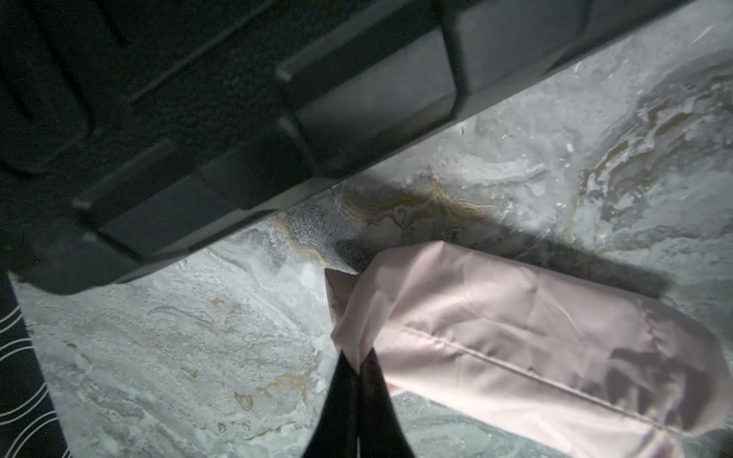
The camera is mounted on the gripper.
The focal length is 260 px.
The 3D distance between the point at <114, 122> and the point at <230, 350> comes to 15.8 cm.
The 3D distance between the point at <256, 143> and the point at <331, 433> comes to 6.5 cm.
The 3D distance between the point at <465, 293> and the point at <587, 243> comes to 7.1 cm.
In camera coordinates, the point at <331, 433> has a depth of 5.9 cm.
